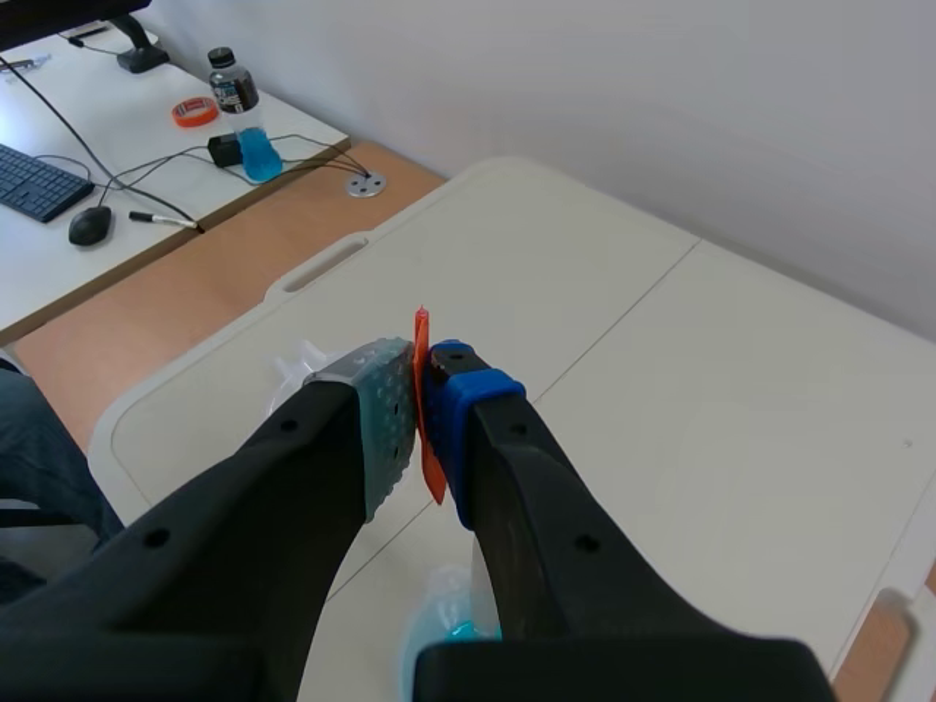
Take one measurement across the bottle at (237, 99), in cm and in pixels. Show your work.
Physical size ~ 22.2 cm
Edge pixels: (217, 49), (270, 177)
Size in the image = sqrt((270 - 217)**2 + (177 - 49)**2) = 139 px
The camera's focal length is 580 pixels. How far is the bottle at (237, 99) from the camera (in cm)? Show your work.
Depth = focal length * physical size / size in the image = 580 * 22.2 / 139 = 92.6 cm
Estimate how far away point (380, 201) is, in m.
1.006
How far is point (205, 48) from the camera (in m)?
1.363
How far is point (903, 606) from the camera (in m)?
0.354
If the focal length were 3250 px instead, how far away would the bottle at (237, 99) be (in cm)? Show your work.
Depth = focal length * physical size / size in the image = 3250 * 22.2 / 139 = 519.1 cm
